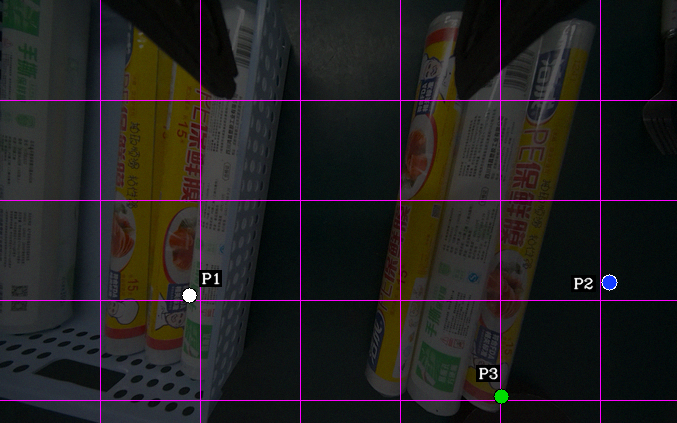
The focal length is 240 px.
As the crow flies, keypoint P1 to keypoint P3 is 28.4 cm.
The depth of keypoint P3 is 20.9 cm.
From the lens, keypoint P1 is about 20.0 cm away.
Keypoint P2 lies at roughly 23.0 cm from the camera.
